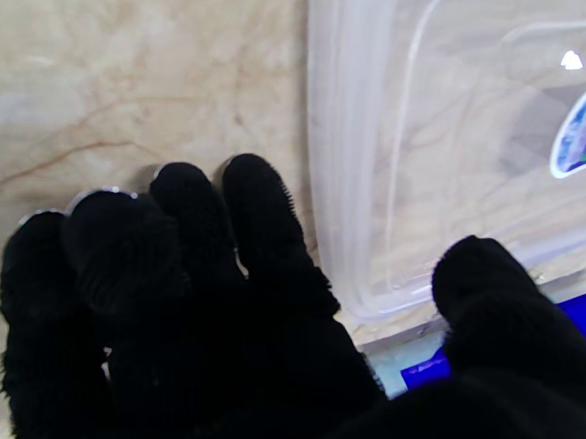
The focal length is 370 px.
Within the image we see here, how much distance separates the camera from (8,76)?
0.236 feet

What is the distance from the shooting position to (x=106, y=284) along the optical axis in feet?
0.226

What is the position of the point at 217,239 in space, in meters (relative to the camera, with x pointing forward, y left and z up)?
(0.098, 0.021, -0.005)

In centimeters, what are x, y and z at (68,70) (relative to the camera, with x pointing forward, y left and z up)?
(7.6, 5.1, 3.4)

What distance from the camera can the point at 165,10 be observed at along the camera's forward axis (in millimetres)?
78

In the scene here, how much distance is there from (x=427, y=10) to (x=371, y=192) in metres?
0.057

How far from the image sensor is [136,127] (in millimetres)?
89

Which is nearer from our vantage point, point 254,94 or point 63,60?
point 63,60

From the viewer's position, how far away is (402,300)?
0.182 m

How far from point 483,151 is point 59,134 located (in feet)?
0.459

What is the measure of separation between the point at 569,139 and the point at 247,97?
0.442ft

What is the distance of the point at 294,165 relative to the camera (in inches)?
4.53

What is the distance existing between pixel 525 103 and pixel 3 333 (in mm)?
195

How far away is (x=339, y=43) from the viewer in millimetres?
98

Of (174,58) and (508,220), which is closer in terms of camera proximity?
(174,58)

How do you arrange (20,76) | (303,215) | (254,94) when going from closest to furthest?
(20,76) → (254,94) → (303,215)

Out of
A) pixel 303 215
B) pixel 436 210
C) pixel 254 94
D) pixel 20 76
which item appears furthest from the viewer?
pixel 436 210

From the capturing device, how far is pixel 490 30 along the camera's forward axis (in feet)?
0.375

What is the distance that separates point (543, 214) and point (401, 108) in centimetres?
10.9

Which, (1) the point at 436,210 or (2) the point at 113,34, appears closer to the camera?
(2) the point at 113,34

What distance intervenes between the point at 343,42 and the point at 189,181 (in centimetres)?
5.5

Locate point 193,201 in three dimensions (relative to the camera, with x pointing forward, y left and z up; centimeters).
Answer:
(9.7, 2.8, 0.5)

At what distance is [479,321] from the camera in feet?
0.272
